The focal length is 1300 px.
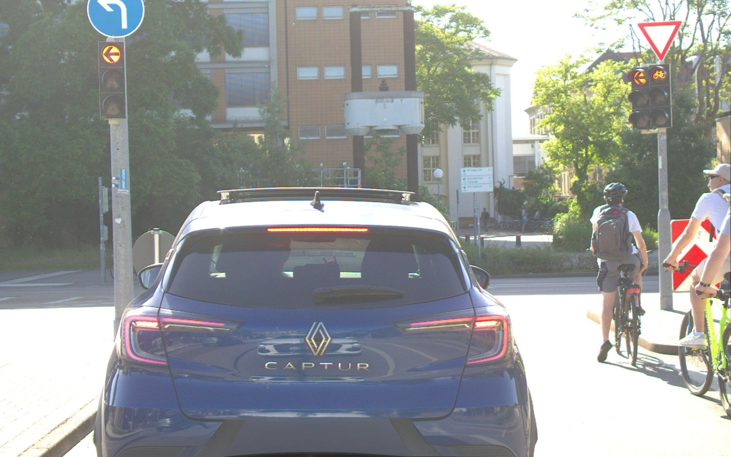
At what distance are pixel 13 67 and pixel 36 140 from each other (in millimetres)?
3024

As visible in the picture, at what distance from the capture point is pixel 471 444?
16.1ft

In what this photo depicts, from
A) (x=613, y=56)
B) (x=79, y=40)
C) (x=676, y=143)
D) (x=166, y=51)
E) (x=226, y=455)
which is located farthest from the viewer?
(x=613, y=56)

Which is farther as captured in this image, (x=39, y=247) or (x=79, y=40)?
(x=39, y=247)

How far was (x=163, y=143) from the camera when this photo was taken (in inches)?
2071

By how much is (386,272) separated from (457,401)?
1.83 ft

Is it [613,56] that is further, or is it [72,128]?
[613,56]

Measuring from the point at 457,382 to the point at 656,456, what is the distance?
3.66 metres

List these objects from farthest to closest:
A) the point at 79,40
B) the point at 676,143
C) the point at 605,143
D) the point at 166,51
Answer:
the point at 605,143 > the point at 166,51 > the point at 79,40 > the point at 676,143

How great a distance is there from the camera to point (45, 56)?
50204 millimetres

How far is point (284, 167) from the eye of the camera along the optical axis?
4134 cm

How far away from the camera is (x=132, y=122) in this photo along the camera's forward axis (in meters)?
52.5

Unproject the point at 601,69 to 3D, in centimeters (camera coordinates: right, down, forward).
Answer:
(1298, -836, 7091)

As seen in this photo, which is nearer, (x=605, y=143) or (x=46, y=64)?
(x=46, y=64)

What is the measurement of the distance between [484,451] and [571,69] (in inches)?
2958

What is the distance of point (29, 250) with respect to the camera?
55709 mm

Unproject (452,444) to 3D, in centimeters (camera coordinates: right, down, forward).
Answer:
(33, 82, 488)

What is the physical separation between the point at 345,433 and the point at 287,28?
75.7 metres

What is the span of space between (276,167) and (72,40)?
1335 centimetres

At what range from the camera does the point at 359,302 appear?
4953 mm

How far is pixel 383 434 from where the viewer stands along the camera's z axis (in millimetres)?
4799

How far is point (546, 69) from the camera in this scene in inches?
3088

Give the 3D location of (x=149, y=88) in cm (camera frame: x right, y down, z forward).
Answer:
(-876, -552, 5343)
